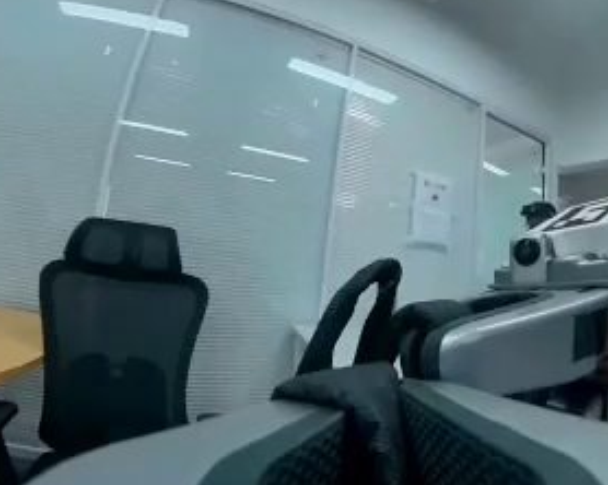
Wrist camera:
**For this image, determine the depth of the point at <536, 278>. In metres, please.**
0.17

**What margin of depth does the point at <340, 226> have over the chair at <119, 346>? In metres, please.**
0.75

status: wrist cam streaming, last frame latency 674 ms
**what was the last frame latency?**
The last frame latency was 674 ms.

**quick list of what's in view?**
office chair, glass partition, blinds, table edge, gripper parts

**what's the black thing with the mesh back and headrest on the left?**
It's an office chair.

**When you look at this picture and think about how far things are from the camera, which would you say is nearer, the point at <401, 1> or the point at <202, 16>?**
point at <202, 16>

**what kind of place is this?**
an indoor office

